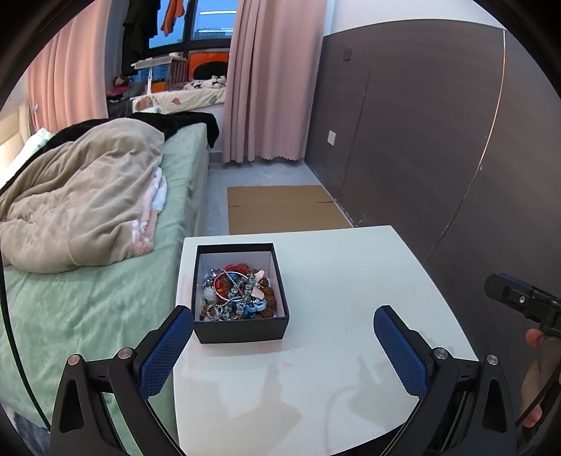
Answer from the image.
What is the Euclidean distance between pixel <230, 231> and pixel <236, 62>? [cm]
approximately 116.5 cm
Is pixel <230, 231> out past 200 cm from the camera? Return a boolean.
false
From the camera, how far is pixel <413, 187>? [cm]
approximately 72.8 cm
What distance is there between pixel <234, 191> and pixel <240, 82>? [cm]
approximately 79.5 cm
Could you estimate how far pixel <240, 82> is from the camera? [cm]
approximately 116.6 cm
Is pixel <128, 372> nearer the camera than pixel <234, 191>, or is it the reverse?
pixel <128, 372>
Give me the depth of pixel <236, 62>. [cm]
approximately 105.6 cm
